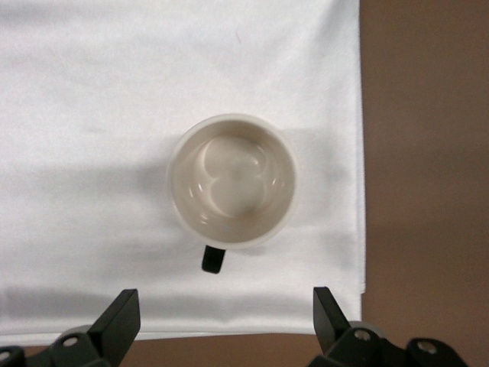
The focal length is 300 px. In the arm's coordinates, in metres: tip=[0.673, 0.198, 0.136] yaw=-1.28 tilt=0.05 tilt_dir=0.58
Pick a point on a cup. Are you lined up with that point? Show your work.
Cup: at (231, 176)
Spot straight below the gripper: (236, 236)
Offset right in the picture ≈ -0.003 m
Offset up in the picture ≈ 0.059 m
Picture right, in the arm's axes = (cos(yaw), sin(yaw)) = (cos(-1.28), sin(-1.28)) = (0.287, -0.958)
Picture up, in the arm's axes = (-sin(yaw), cos(yaw)) = (0.958, 0.287)
Move = offset right * picture right + offset up * picture up = -0.003 * (0.287, -0.958) + 0.059 * (0.958, 0.287) = (0.056, 0.020) m
New position = tip + move = (0.673, 0.198) + (0.056, 0.020) = (0.729, 0.218) m
Length of the move = sqrt(0.056^2 + 0.020^2) = 0.059 m
Lined up (within 0.02 m)? 0.059 >= 0.02, so no
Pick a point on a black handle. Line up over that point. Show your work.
Black handle: at (212, 259)
Spot straight below the gripper: (236, 236)
Offset right in the picture ≈ -0.020 m
Offset up in the picture ≈ -0.016 m
Picture right, in the arm's axes = (cos(yaw), sin(yaw)) = (cos(-1.28), sin(-1.28)) = (0.287, -0.958)
Picture up, in the arm's axes = (-sin(yaw), cos(yaw)) = (0.958, 0.287)
Move = offset right * picture right + offset up * picture up = -0.020 * (0.287, -0.958) + (-0.016) * (0.958, 0.287) = (-0.021, 0.015) m
New position = tip + move = (0.673, 0.198) + (-0.021, 0.015) = (0.652, 0.213) m
Length of the move = sqrt((-0.021)^2 + 0.015^2) = 0.026 m
Lined up to begin with (within 0.02 m)? 0.026 >= 0.02, so no
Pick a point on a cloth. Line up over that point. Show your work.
Cloth: at (105, 80)
Spot straight below the gripper: (236, 236)
Offset right in the picture ≈ -0.124 m
Offset up in the picture ≈ 0.153 m
Picture right, in the arm's axes = (cos(yaw), sin(yaw)) = (cos(-1.28), sin(-1.28)) = (0.287, -0.958)
Picture up, in the arm's axes = (-sin(yaw), cos(yaw)) = (0.958, 0.287)
Move = offset right * picture right + offset up * picture up = -0.124 * (0.287, -0.958) + 0.153 * (0.958, 0.287) = (0.111, 0.163) m
New position = tip + move = (0.673, 0.198) + (0.111, 0.163) = (0.784, 0.361) m
Length of the move = sqrt(0.111^2 + 0.163^2) = 0.197 m
Lined up to begin with (within 0.02 m)? 0.197 >= 0.02, so no
